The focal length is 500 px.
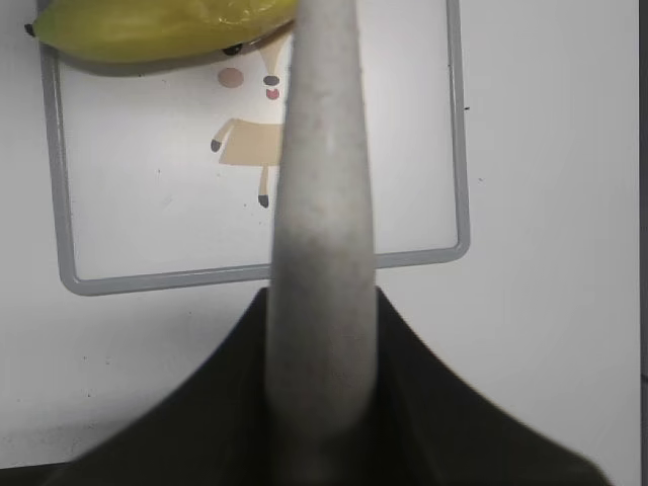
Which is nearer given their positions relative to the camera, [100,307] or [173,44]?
[173,44]

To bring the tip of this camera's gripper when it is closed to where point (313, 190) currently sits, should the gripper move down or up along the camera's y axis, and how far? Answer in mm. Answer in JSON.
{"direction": "up", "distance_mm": 30}

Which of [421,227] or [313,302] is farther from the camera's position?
[421,227]

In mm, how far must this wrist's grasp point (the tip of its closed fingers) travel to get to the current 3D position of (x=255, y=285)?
161

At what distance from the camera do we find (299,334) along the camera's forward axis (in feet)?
0.251

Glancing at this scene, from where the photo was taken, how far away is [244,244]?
270mm

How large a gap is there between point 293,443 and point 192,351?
0.210m

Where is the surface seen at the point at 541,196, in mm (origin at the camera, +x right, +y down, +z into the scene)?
(127, -16, 294)

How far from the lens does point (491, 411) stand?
0.231ft

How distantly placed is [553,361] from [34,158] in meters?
0.311

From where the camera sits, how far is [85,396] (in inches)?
10.47

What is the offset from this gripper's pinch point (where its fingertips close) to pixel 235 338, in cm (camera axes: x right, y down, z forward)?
(-1.6, -0.4, -2.7)

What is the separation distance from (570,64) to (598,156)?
0.057 m

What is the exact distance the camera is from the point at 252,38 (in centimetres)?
24.7

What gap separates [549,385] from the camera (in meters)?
0.300

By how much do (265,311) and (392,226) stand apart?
18.6cm

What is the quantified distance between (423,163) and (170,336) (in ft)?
0.556

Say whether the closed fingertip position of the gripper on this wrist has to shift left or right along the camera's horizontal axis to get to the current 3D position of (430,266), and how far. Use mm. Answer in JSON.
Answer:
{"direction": "right", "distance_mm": 62}

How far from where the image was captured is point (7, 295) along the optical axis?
0.258m

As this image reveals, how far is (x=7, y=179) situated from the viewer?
0.256m

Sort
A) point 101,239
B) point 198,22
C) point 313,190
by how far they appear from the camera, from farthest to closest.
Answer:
point 101,239
point 198,22
point 313,190

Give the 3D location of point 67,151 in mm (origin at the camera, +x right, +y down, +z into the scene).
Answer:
(-133, -38, 257)

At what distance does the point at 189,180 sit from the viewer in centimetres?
26.5

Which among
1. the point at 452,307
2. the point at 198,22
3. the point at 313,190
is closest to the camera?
the point at 313,190

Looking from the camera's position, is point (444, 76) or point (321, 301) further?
point (444, 76)

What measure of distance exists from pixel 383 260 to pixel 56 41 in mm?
196

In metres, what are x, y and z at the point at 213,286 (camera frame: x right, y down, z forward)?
(-0.062, 0.034, 0.274)
